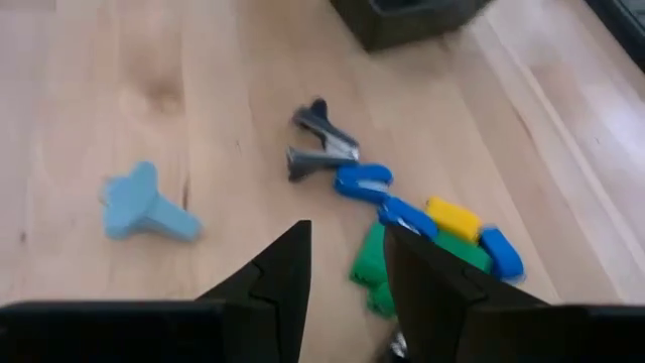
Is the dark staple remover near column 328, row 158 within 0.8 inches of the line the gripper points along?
Yep.

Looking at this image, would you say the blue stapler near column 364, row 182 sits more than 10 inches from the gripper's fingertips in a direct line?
Nope.

